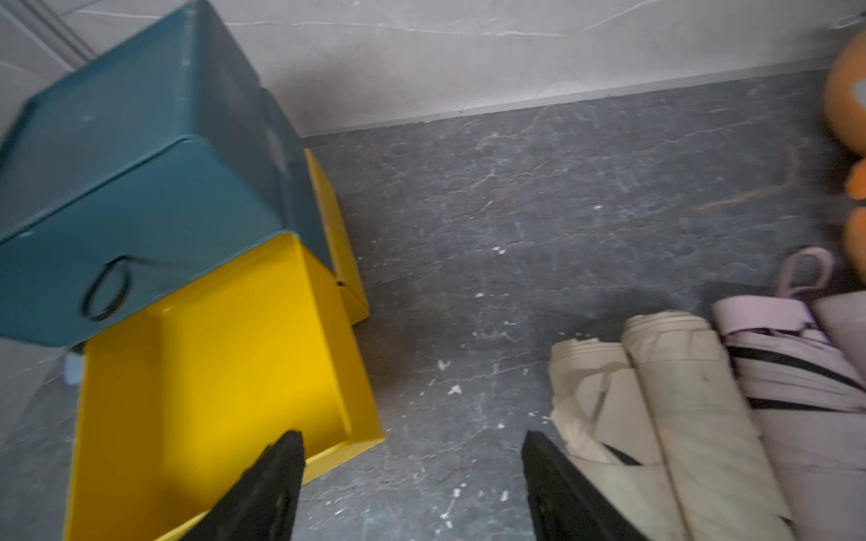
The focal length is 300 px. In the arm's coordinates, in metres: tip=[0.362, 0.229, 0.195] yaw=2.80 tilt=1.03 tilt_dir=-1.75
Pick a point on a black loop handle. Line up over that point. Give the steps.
Black loop handle: pixel (122, 260)
Spot straight below the gripper: (485, 460)
Error right in the picture ≈ -0.189 m
Error up in the picture ≈ 0.093 m
Picture right, in the arm's axes = (cos(yaw), sin(yaw)) = (cos(2.80), sin(2.80)) = (-0.942, 0.335)
Picture up, in the arm's axes = (-sin(yaw), cos(yaw)) = (-0.335, -0.942)
Move = error right * picture right + error up * picture up = -0.189 * (-0.942, 0.335) + 0.093 * (-0.335, -0.942) = (0.147, -0.151) m
Target = tip + move = (0.362, 0.229) + (0.147, -0.151) = (0.509, 0.078) m
Distance to move = sqrt(0.147^2 + (-0.151)^2) = 0.211 m
Already lined up (within 0.02 m)? 0.211 >= 0.02, so no
